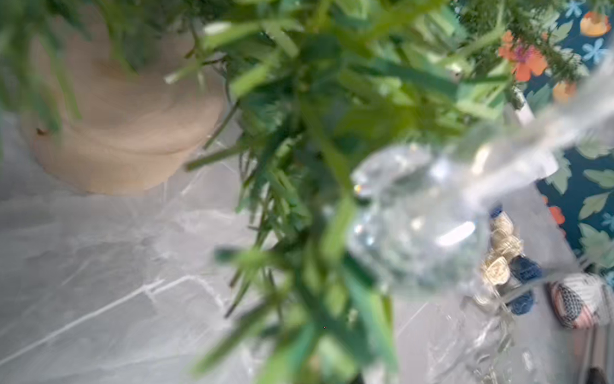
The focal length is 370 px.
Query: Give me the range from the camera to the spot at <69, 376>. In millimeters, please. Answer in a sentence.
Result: Measured from the camera, the spot at <69, 376> is 168 mm away.
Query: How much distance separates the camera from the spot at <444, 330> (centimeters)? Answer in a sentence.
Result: From the viewpoint of this photo, the spot at <444, 330> is 32.1 cm away.
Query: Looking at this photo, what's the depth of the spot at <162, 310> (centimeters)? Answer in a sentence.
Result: In this image, the depth of the spot at <162, 310> is roughly 19.6 cm.
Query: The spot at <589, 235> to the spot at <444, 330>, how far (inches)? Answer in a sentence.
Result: Between the spot at <589, 235> and the spot at <444, 330>, the distance is 18.2 in.
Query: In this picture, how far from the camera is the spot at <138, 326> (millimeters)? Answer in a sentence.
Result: Seen from the camera, the spot at <138, 326> lies at a depth of 188 mm.
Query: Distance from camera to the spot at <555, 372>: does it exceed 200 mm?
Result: yep
